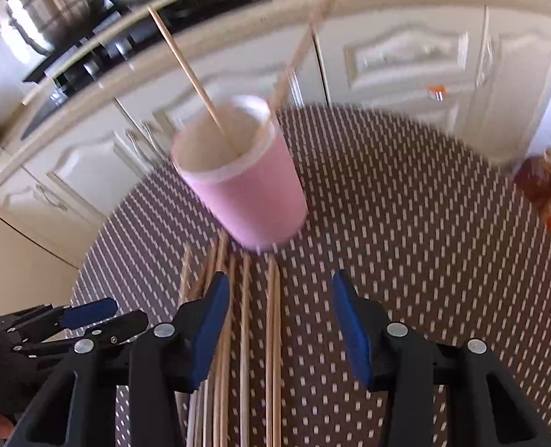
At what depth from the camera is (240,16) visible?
14.54 inches

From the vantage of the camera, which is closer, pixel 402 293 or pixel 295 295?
pixel 402 293

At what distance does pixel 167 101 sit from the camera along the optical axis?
0.48 meters

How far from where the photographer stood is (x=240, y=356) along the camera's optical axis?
0.21 m

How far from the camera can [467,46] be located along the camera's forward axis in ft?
1.31

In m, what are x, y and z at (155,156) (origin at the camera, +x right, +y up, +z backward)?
(-0.281, 0.153, -0.593)

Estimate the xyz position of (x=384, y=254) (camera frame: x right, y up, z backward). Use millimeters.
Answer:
(89, -26, -217)

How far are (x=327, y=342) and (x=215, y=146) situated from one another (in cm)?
17.4

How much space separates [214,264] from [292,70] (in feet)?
1.28

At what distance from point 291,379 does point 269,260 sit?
0.10m

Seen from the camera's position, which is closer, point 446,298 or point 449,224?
point 446,298

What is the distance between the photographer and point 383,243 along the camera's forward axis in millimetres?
223

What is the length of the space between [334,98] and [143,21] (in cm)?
45.3

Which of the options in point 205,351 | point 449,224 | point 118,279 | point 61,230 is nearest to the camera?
point 205,351

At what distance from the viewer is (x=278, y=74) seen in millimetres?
465

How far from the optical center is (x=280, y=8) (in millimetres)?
348

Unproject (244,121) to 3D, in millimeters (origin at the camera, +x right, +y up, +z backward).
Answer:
(-24, 78, -204)

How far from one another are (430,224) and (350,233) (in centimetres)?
7.2

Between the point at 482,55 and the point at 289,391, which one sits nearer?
the point at 289,391

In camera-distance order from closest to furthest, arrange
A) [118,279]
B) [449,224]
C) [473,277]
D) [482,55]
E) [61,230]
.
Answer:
1. [473,277]
2. [449,224]
3. [118,279]
4. [482,55]
5. [61,230]

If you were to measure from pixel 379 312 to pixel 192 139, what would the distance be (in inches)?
6.89

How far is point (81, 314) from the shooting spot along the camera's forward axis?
0.18 m

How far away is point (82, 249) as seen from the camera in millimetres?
930
